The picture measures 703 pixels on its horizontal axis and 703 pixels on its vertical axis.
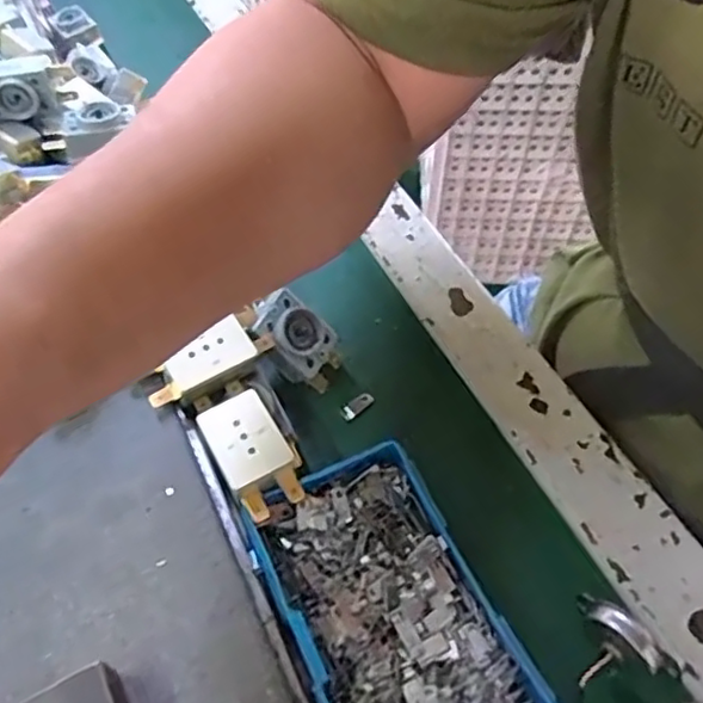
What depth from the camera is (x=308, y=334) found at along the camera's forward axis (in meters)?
0.331

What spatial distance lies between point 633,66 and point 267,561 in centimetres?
22.5

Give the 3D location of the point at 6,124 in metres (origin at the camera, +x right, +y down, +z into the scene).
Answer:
(-0.189, -0.124, 0.359)

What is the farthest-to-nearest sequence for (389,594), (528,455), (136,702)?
1. (528,455)
2. (389,594)
3. (136,702)

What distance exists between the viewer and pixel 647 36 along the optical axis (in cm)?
24.5

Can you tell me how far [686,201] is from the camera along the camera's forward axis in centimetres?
26.9

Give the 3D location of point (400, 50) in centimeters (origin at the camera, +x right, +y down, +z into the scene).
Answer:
(1.7, -11.2, 25.6)

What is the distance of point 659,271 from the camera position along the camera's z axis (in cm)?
30.4

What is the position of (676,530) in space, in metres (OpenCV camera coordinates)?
(0.126, 0.068, 0.310)

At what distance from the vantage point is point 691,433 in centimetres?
33.3

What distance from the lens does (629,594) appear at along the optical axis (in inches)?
11.73

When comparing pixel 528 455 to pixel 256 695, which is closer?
pixel 256 695

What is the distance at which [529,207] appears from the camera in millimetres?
1104

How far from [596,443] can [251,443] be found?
151mm

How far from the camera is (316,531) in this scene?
0.962ft

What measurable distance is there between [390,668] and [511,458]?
0.343 ft

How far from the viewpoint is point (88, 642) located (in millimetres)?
253

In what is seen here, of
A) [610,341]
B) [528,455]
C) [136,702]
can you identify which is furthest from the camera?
[610,341]

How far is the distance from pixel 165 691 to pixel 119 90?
1.072 feet

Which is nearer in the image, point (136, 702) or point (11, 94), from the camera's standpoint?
point (136, 702)

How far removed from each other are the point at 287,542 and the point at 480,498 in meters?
0.086

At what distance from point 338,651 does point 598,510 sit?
12.1cm
